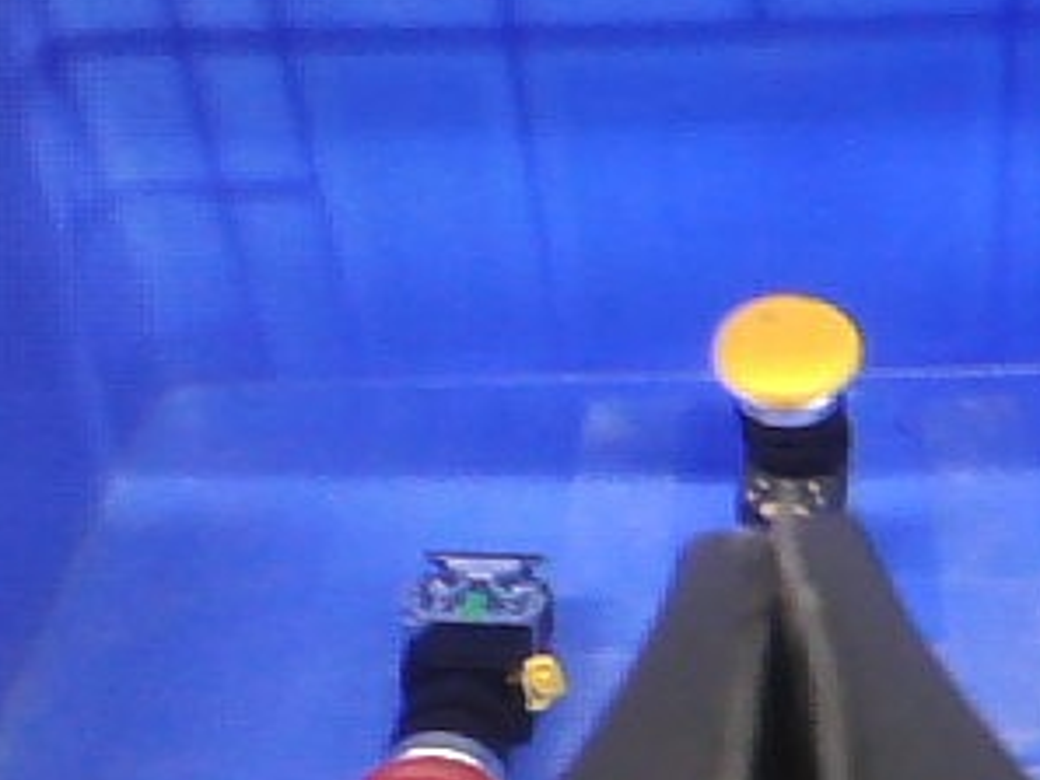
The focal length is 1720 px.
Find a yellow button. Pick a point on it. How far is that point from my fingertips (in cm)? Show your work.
Where the fingertips would meet: pixel (786, 657), depth ≈ 11.7 cm
Yellow button: pixel (789, 348), depth ≈ 44.4 cm
Forward = object depth - fingertip depth = 44.4 - 11.7 = 32.7 cm
Right of the fingertips ≈ 0.9 cm
Down from the fingertips ≈ 1.0 cm
Total distance = sqrt(forward^2 + right^2 + down^2) = sqrt(32.7^2 + 0.9^2 + 1.0^2) = 32.7 cm
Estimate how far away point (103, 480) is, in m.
0.518
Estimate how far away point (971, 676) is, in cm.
45.0
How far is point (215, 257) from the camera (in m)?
0.526
